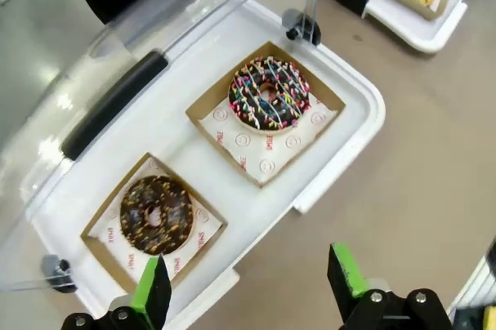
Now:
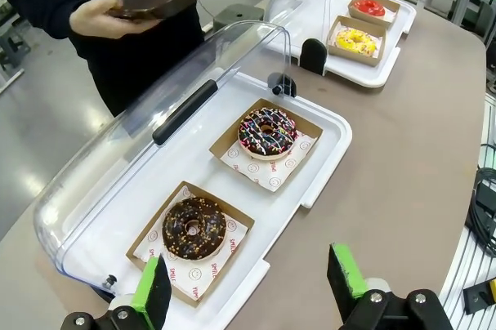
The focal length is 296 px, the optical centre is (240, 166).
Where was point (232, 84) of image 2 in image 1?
[238, 14]
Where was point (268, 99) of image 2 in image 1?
[279, 43]
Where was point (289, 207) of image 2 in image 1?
[280, 204]
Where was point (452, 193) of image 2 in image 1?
[483, 219]
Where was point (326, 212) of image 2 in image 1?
[325, 217]
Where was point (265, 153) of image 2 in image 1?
[260, 128]
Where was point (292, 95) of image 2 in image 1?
[314, 42]
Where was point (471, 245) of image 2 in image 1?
[482, 262]
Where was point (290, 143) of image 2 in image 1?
[296, 117]
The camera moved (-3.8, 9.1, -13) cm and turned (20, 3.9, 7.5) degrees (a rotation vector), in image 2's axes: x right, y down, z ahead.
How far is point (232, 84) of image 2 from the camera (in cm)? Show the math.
In image 1: (238, 14)
Lens distortion: too large to triangulate
Depth ≈ 56.6 cm
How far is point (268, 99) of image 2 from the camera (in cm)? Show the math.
In image 1: (279, 43)
Lens distortion: too large to triangulate
Depth ≈ 53.3 cm
